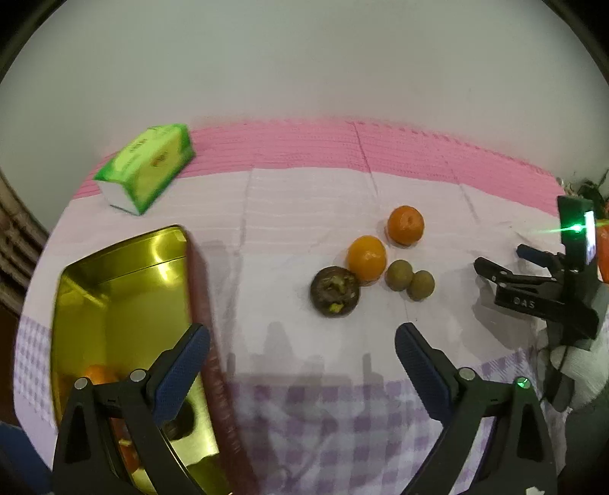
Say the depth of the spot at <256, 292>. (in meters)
Estimated at 0.198 meters.
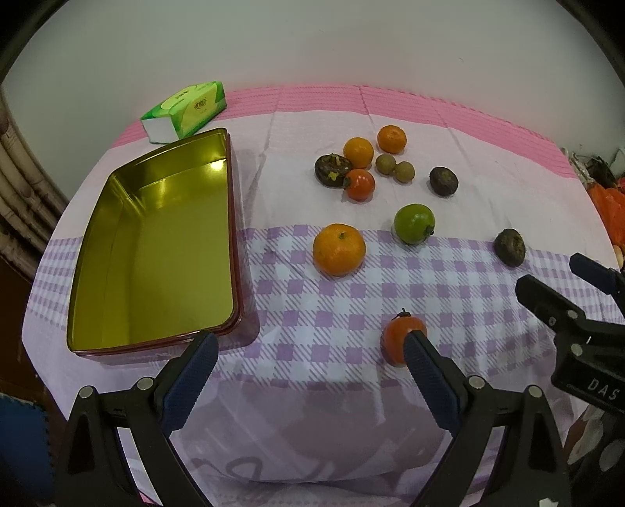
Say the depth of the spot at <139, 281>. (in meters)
Estimated at 0.196 meters.
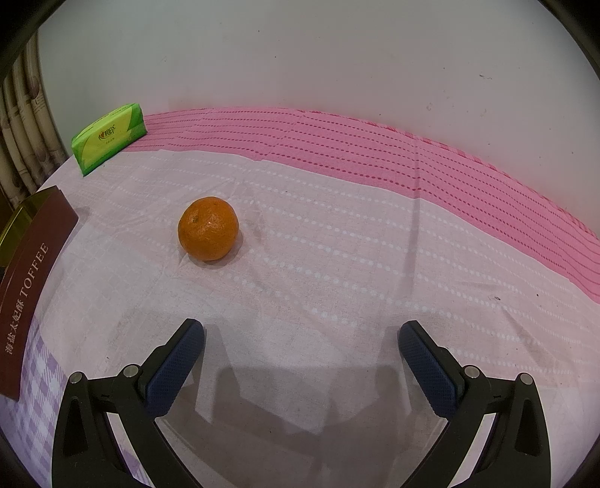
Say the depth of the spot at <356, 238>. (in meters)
Estimated at 0.148 meters.
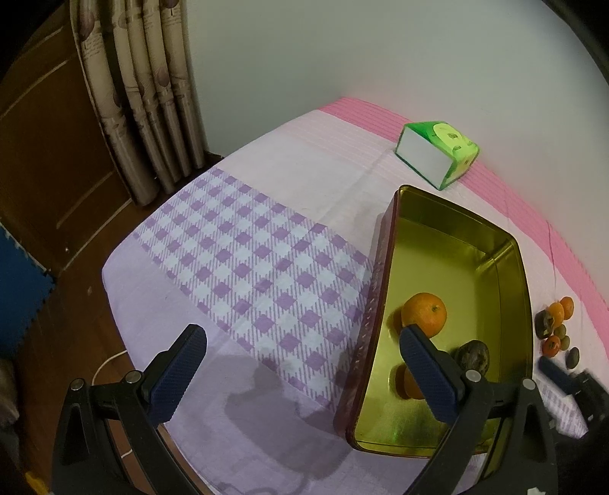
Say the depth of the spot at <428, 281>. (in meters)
Estimated at 0.214 meters.
